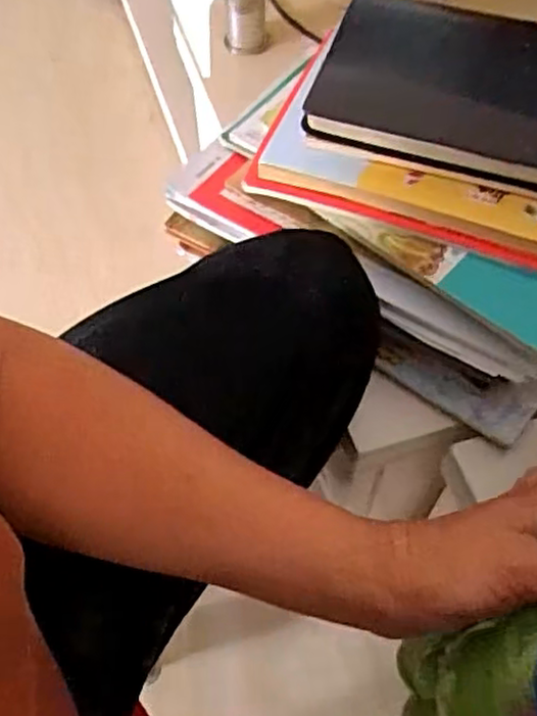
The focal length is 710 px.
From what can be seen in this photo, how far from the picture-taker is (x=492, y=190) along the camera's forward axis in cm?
46.7

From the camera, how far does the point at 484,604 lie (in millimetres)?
289

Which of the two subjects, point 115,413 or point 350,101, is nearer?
point 115,413

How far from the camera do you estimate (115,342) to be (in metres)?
0.430

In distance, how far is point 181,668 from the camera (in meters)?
0.736

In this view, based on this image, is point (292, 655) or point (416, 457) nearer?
point (416, 457)

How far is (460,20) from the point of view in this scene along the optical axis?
1.719ft

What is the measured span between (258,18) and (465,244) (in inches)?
14.42

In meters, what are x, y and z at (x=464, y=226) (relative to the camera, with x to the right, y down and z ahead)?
(0.127, -0.085, 0.467)

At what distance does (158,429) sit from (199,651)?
49.7cm

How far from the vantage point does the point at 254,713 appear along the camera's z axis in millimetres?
717

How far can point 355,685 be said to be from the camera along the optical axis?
0.722 m

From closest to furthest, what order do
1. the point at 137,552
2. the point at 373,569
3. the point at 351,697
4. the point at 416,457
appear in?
1. the point at 373,569
2. the point at 137,552
3. the point at 416,457
4. the point at 351,697

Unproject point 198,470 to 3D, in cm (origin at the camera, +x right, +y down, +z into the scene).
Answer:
(-3.2, 5.2, 32.6)

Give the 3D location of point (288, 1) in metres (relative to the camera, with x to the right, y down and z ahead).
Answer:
(0.021, -0.370, 0.755)

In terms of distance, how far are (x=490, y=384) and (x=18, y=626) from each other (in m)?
0.347

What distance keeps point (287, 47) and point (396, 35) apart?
24.4 centimetres

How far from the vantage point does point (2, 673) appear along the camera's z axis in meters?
0.253

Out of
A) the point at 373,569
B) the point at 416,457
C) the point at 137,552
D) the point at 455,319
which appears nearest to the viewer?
the point at 373,569

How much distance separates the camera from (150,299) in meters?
0.417

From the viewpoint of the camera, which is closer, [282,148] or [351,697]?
[282,148]

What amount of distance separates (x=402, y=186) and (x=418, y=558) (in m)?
0.265

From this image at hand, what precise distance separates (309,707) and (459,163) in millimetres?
553
